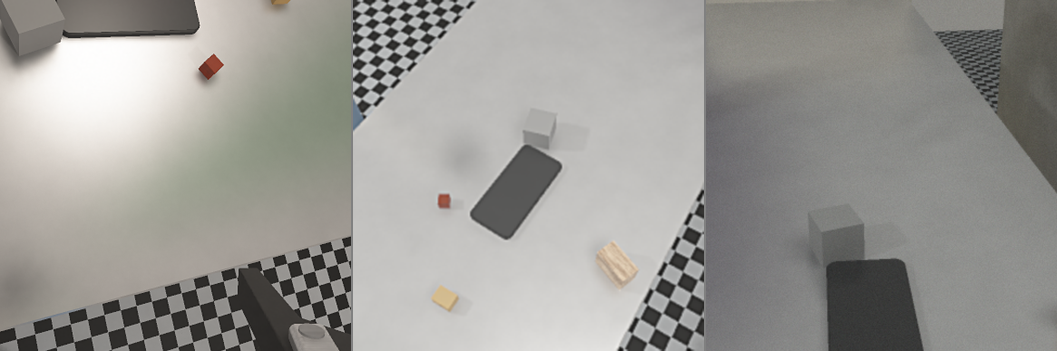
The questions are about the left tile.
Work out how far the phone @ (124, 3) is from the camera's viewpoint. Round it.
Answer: ~17 in
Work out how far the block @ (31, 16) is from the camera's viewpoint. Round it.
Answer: ~14 in
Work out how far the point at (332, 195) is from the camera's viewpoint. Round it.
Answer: ~19 in
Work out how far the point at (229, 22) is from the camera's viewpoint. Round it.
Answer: ~19 in
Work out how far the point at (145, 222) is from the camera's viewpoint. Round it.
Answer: ~15 in
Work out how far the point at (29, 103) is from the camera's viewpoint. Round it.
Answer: ~15 in
